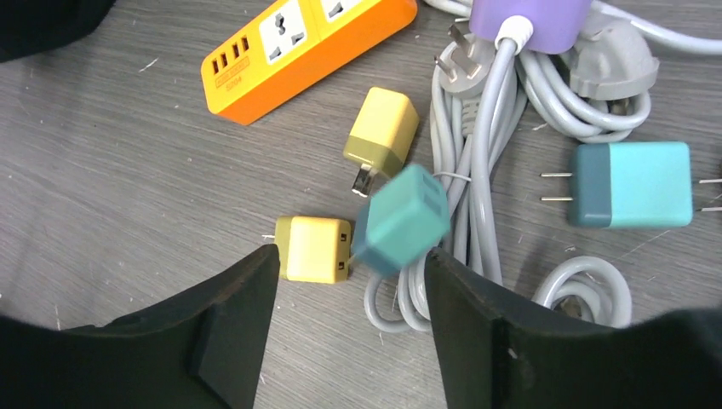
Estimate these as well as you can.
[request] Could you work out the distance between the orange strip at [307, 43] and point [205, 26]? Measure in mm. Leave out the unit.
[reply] 149
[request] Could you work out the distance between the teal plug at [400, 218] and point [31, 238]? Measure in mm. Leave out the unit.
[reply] 416
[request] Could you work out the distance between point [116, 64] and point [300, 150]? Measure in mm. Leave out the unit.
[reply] 238
